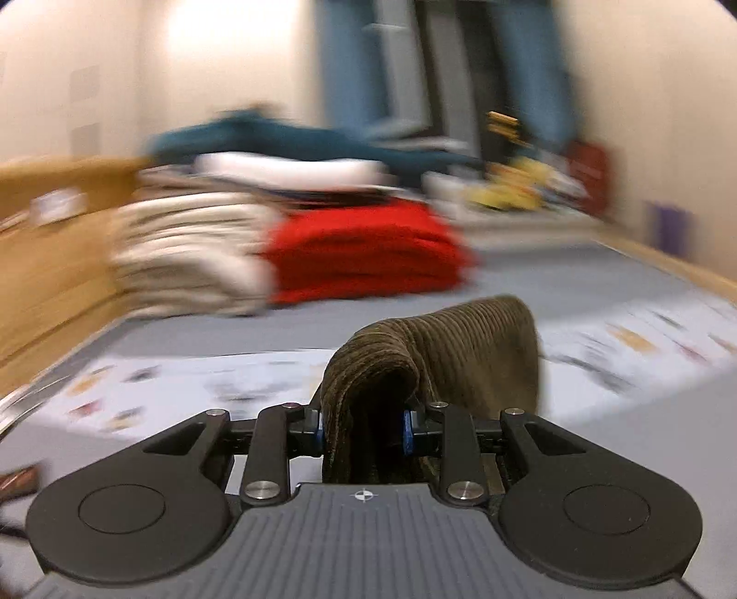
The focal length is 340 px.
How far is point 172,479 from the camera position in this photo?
2.14 inches

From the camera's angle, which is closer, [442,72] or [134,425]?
[134,425]

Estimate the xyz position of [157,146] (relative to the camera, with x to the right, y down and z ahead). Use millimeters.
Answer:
(-861, -683, 1129)

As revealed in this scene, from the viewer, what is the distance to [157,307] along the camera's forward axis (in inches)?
40.73

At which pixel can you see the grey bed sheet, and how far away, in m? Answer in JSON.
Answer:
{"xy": [530, 272], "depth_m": 1.107}

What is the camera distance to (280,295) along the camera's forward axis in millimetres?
1025

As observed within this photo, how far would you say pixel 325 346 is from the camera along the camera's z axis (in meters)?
0.754

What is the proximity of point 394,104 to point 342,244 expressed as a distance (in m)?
1.359

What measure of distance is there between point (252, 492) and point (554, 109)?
234.0cm

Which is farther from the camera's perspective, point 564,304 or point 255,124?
point 255,124

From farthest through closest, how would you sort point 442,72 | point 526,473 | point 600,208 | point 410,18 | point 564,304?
1. point 442,72
2. point 410,18
3. point 600,208
4. point 564,304
5. point 526,473

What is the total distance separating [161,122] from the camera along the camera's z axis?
1397 millimetres

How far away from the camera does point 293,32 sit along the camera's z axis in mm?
1490

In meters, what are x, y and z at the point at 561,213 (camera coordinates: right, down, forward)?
(0.994, -0.488, 1.483)

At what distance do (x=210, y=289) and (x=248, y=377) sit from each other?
46.5 centimetres

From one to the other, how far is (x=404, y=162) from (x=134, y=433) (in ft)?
3.475

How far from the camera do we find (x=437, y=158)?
1.031 meters

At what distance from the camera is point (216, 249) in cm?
96.3
